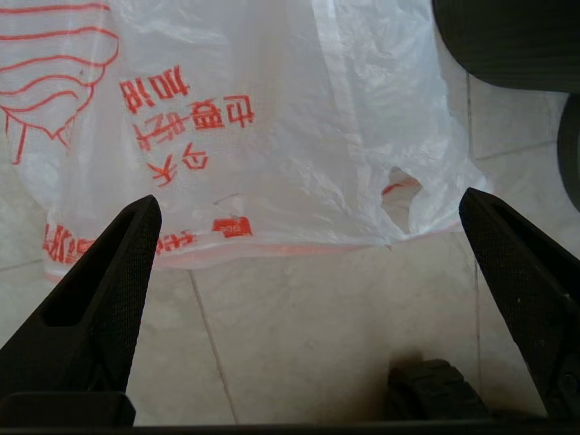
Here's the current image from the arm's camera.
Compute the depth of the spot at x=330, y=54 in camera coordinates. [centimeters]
23.1 cm.

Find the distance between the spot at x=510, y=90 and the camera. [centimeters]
44.0 cm.

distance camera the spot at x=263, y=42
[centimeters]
23.8 cm.

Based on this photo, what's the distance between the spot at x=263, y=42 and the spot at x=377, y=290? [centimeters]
33.4 cm.

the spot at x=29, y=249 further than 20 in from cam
Nope.

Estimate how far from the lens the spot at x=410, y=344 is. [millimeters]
510 mm.

